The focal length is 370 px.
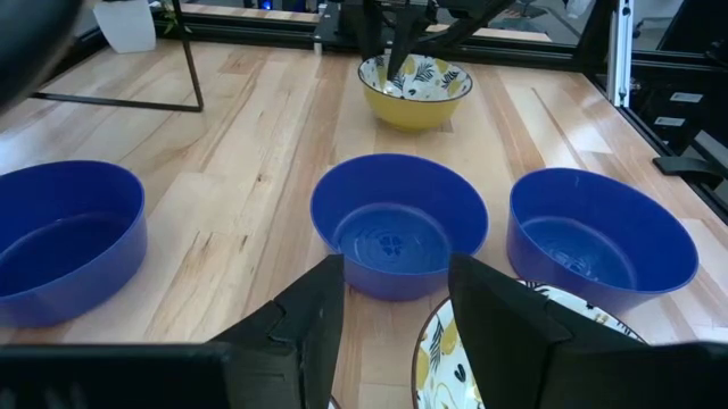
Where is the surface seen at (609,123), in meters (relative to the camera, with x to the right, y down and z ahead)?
(0.306, -0.108, 0.461)

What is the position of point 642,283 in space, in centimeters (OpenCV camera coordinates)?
(20.0, 5.4, 26.4)

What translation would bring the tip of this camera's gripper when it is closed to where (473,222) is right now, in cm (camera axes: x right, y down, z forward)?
(6.7, -0.9, 15.5)

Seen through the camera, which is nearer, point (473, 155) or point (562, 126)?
point (473, 155)

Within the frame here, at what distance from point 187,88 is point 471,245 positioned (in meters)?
0.404

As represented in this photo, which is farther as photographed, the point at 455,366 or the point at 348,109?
the point at 348,109

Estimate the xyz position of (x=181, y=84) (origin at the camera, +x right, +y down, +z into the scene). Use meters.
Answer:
(-0.237, -0.159, 0.468)

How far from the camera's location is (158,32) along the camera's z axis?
0.566 m

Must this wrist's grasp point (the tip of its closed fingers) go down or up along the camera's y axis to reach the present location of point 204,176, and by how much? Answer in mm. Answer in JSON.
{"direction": "up", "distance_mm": 48}

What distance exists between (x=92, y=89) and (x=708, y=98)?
88.8 cm

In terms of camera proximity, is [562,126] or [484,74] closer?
[562,126]

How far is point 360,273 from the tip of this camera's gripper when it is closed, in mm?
123

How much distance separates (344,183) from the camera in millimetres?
291

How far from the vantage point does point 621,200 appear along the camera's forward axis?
0.287 m

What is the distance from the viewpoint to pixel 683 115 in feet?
1.964

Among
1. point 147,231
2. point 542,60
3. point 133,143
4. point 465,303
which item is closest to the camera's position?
point 465,303

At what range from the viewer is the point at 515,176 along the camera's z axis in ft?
1.203

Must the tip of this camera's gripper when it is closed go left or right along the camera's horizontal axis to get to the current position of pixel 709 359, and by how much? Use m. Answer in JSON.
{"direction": "right", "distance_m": 0.023}

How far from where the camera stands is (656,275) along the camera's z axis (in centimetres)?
25.4

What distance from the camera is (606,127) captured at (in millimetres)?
451

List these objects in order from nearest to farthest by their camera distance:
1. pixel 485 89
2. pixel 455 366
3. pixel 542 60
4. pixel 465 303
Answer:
pixel 465 303
pixel 455 366
pixel 485 89
pixel 542 60

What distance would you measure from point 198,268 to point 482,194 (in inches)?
9.78

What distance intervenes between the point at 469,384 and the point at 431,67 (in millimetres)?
360

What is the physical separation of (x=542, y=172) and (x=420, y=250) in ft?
0.384

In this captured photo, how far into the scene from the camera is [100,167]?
0.856 feet

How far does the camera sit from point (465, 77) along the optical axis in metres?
0.417

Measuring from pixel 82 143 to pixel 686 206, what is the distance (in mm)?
591
